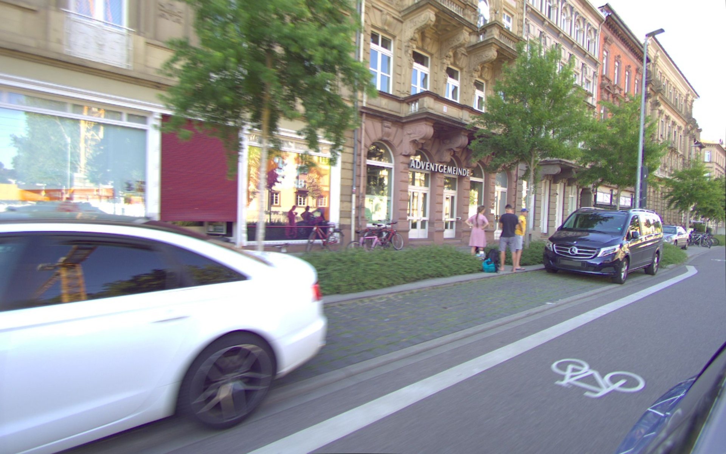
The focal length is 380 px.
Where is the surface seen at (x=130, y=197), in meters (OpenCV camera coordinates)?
(-5.68, -0.61, 9.35)

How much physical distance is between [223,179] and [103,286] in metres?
7.64

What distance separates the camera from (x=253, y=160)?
11383mm

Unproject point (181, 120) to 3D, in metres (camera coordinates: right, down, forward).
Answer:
(-2.67, -1.48, 5.68)

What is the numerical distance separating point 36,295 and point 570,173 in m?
26.2

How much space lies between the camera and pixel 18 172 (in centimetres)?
806

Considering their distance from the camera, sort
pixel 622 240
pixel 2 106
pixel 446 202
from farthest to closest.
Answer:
pixel 446 202, pixel 622 240, pixel 2 106

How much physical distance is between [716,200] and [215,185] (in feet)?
163

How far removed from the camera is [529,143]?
40.4 ft

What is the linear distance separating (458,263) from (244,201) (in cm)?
624

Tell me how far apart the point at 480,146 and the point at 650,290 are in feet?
21.0

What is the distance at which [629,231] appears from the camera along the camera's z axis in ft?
31.8

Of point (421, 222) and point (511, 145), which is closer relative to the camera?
point (511, 145)

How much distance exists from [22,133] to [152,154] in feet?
8.09

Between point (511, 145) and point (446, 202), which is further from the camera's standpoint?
point (446, 202)

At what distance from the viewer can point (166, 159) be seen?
9.77 meters

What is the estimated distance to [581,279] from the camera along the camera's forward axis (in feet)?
31.3

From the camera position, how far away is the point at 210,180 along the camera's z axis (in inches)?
414

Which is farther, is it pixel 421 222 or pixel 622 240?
pixel 421 222

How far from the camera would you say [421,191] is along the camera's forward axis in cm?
1643

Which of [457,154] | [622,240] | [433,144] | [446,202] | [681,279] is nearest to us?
[622,240]

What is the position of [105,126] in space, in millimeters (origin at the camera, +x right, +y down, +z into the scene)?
(-6085, -2226, 9028)

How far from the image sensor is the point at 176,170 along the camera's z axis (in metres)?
9.94
